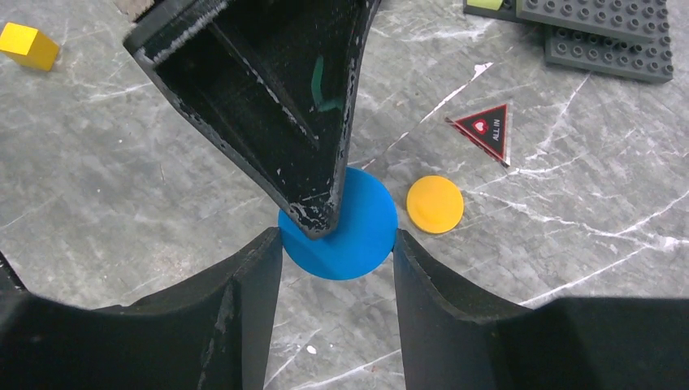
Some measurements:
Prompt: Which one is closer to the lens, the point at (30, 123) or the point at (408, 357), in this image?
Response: The point at (408, 357).

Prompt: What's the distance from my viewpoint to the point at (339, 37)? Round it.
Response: 0.11 meters.

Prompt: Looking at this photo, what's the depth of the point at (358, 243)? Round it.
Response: 0.15 meters.

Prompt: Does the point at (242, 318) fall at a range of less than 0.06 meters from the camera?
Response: No.

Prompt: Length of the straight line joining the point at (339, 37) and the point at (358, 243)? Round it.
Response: 0.08 meters.

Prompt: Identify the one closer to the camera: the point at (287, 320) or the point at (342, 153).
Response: The point at (342, 153).

